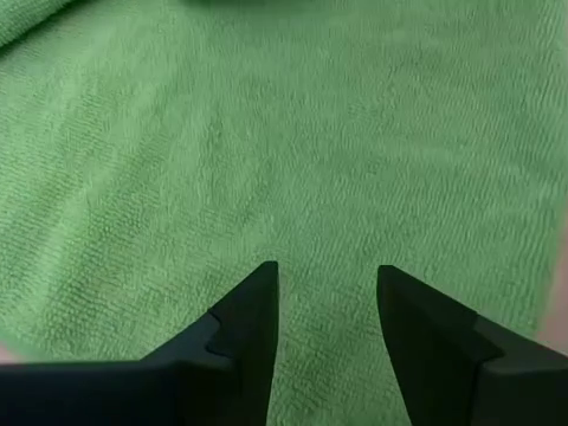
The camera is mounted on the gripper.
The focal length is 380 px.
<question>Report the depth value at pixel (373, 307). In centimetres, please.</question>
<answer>approximately 12.6 centimetres</answer>
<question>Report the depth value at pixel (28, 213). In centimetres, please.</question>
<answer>approximately 15.0 centimetres</answer>
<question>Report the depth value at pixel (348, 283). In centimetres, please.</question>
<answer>approximately 13.0 centimetres</answer>
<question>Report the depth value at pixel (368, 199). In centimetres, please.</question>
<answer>approximately 14.1 centimetres</answer>
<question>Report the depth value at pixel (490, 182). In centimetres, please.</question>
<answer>approximately 14.1 centimetres</answer>
